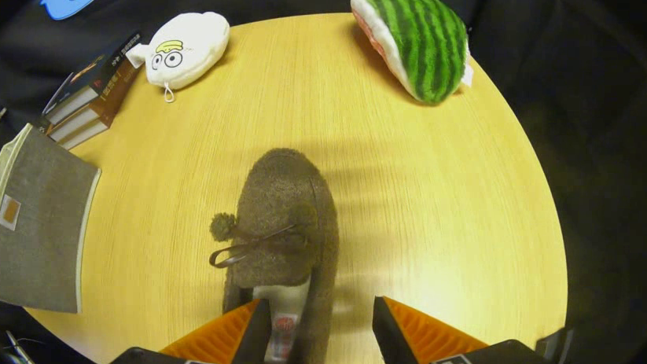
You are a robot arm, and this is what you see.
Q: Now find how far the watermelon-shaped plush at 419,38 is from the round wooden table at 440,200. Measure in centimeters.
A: 21.9
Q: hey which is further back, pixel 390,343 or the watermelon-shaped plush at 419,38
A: watermelon-shaped plush at 419,38
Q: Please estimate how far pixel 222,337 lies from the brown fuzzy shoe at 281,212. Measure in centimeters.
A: 11.0
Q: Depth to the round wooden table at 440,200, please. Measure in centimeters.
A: 25.0
